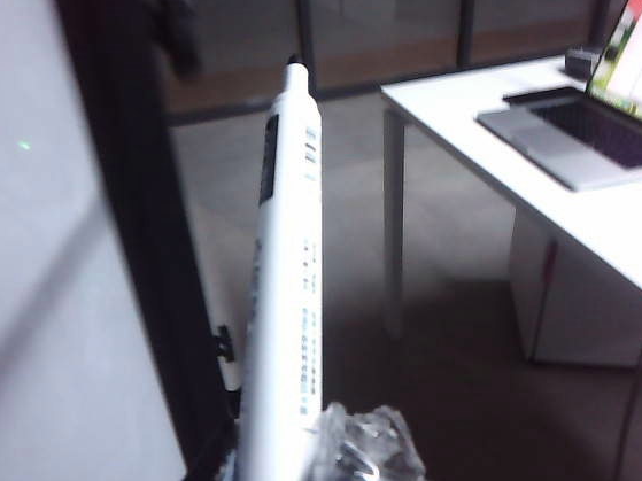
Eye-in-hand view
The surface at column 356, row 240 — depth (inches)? Around 77.7 inches
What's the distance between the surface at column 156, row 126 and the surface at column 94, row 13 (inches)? Around 2.0 inches
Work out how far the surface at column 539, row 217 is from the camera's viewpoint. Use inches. Around 29.2 inches
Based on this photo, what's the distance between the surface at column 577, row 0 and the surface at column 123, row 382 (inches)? Around 152.5 inches
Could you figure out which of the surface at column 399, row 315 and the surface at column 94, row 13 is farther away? The surface at column 399, row 315
